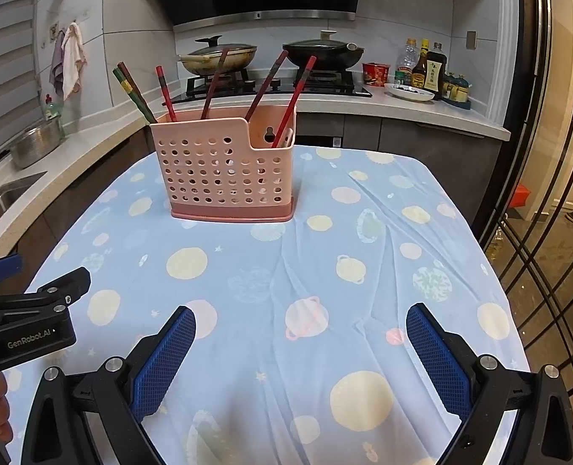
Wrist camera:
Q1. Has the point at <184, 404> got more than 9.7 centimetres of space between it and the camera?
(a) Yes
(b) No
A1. a

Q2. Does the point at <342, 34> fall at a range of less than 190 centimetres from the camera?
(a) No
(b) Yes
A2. b

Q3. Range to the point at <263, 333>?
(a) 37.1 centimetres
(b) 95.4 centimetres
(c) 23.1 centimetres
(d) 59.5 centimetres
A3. c

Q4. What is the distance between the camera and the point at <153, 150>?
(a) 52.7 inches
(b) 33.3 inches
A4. b

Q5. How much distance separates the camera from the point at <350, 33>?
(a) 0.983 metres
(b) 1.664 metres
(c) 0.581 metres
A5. a

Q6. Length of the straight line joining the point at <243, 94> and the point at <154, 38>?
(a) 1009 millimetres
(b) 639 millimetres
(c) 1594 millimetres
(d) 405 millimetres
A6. b

